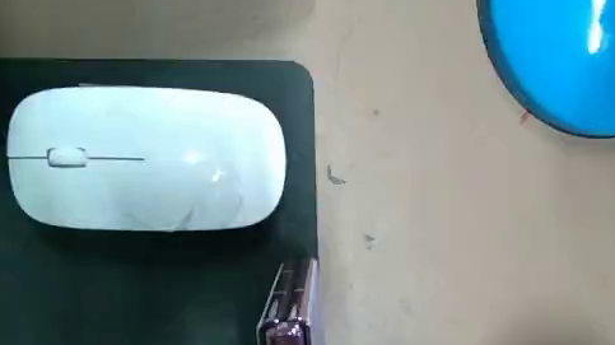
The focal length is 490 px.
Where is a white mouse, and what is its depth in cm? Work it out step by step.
Pixel: (102, 157)
Edges: (7, 155), (285, 162)
Size in the image = √((285 − 7)² + (162 − 155)²) = 278 px
Real size ≈ 10.9 cm
Depth = focal length × real size / size in the image = 490 × 10.9 / 278 = 19.2 cm
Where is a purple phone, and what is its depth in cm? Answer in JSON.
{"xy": [289, 335], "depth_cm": 12.4}
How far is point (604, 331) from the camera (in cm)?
27.1
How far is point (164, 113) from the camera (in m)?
0.196
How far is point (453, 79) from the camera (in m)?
0.241
